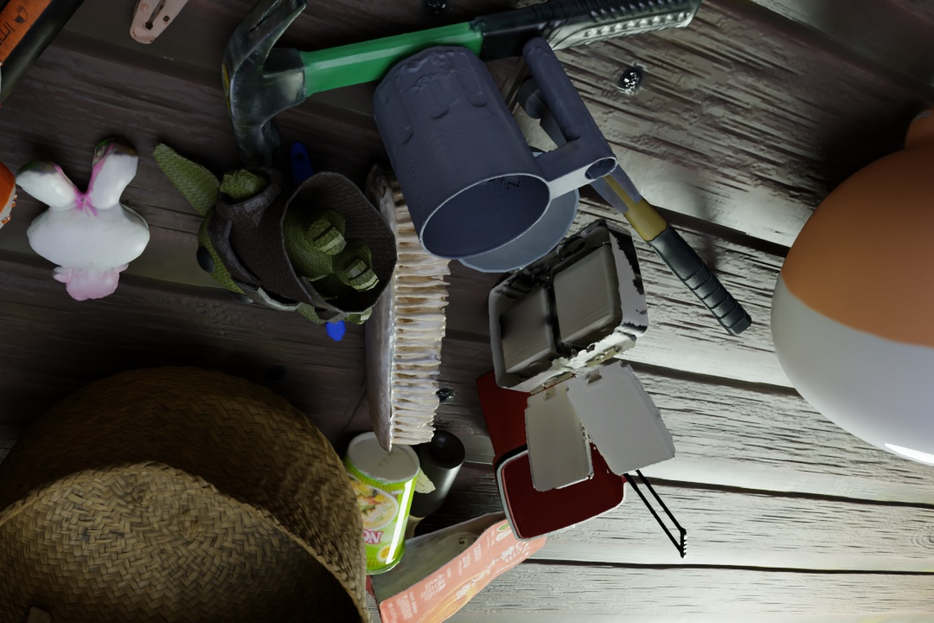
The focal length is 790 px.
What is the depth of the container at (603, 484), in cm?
72.0
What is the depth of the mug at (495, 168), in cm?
48.6
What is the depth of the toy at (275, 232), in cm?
52.3
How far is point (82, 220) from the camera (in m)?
0.515
